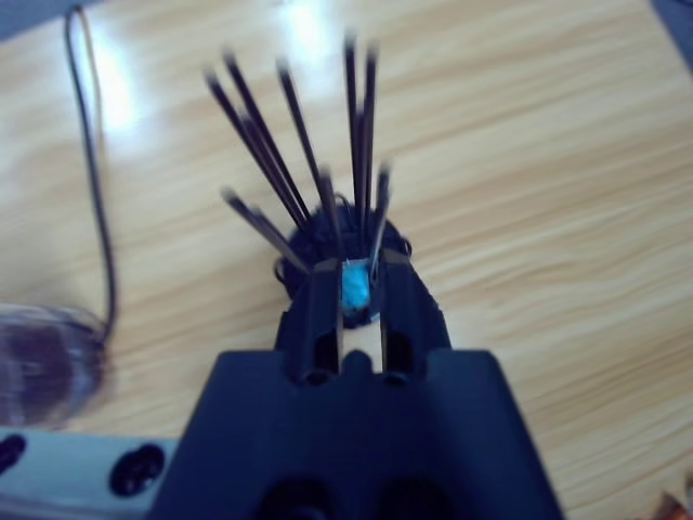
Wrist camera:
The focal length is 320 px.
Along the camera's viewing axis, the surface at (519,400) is 10.5 in out.
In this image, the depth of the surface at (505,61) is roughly 12.4 in.
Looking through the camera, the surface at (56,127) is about 12.1 in away.
